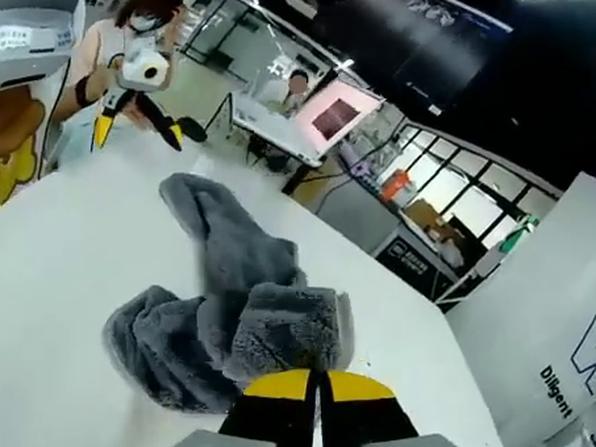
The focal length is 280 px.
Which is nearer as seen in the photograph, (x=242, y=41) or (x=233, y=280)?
(x=233, y=280)

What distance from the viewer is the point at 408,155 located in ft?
18.265

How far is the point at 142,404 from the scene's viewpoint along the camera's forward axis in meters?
0.177

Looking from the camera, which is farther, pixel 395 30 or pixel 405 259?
pixel 405 259

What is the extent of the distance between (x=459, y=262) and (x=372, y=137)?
2623 mm

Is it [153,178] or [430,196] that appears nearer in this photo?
[153,178]

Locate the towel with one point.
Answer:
(241, 320)

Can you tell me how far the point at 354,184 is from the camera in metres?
2.008

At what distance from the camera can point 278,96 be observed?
11.299 ft

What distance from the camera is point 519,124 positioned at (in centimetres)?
247.4

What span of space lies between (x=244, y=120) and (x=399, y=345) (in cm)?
63.1

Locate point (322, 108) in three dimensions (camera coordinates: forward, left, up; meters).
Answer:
(0.822, -0.074, 0.365)

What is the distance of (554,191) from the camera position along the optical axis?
2.343 meters

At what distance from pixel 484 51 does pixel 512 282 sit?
2.262 meters

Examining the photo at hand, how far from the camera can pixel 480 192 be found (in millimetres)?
3596

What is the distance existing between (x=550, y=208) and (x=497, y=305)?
1.731 m

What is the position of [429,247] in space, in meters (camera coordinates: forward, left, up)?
(2.151, -1.107, -0.200)

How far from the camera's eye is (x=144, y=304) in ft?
0.816
